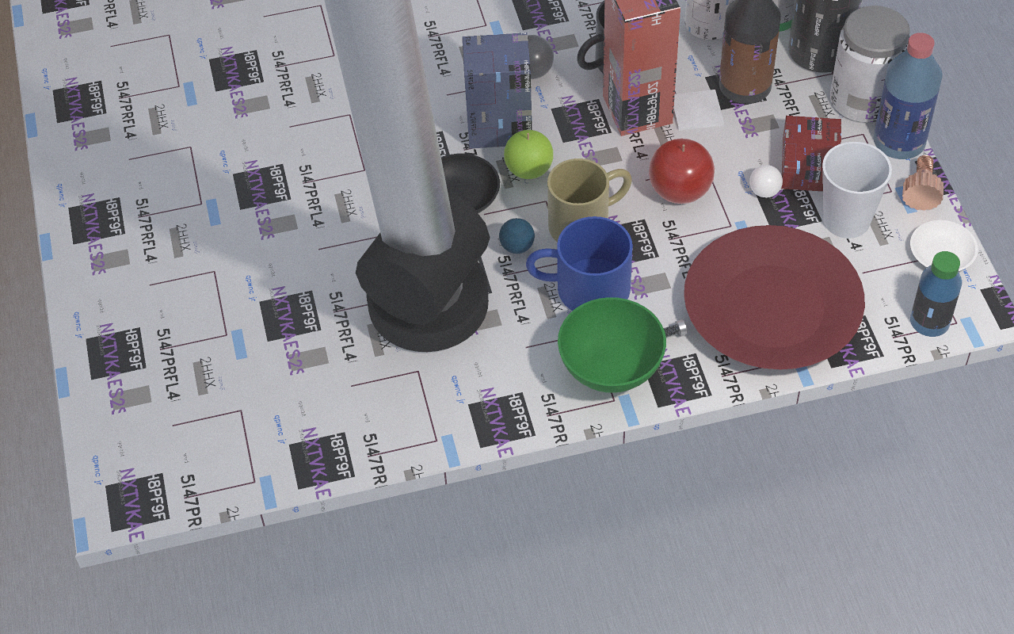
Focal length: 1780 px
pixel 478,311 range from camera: 2.1m
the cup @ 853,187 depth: 2.2m
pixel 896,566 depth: 2.6m
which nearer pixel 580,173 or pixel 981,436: pixel 580,173
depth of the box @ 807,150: 2.2m
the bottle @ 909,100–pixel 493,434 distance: 0.6m
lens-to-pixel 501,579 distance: 2.6m
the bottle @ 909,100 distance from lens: 2.1m
